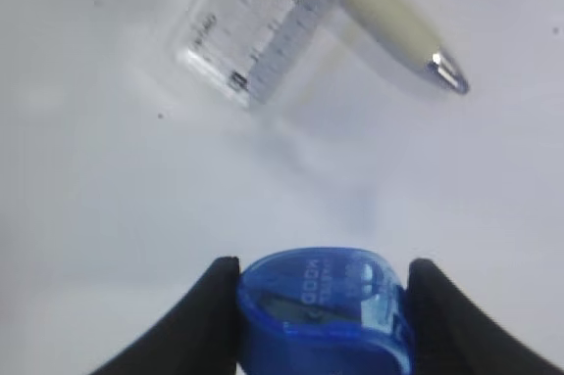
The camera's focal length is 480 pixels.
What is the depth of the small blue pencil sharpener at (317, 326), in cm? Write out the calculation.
Physical span ≈ 3.3 cm
Edge pixels: (243, 326), (408, 326)
Span in the image = 408 - 243 = 165 px
Depth = focal length · physical span / span in the image = 480 · 3.3 / 165 = 9.6 cm
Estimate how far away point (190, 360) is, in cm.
7.5
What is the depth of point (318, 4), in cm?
14.4
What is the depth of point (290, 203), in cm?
17.1
